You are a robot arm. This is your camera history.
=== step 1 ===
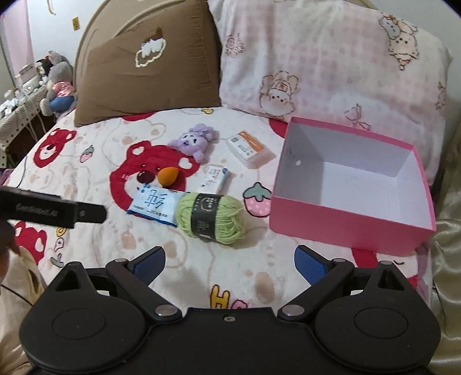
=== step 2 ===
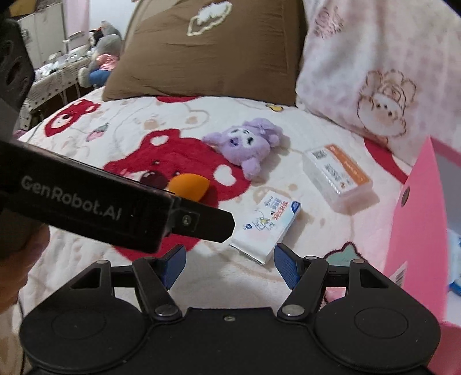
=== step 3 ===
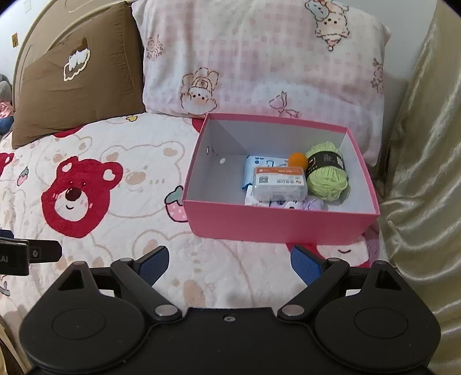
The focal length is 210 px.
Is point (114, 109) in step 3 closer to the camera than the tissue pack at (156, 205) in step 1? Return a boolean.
false
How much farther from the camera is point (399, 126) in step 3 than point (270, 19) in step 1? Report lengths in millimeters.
188
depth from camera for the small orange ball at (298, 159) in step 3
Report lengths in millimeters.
384
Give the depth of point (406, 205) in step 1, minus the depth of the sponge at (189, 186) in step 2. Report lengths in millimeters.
83
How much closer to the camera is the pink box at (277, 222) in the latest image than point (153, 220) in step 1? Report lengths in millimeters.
127
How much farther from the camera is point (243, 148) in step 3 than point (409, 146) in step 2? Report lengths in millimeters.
198
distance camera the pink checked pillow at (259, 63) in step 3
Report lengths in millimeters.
409
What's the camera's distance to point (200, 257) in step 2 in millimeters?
214
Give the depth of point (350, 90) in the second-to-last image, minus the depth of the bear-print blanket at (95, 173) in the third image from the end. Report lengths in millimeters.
-233
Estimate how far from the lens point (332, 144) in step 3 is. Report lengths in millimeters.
384
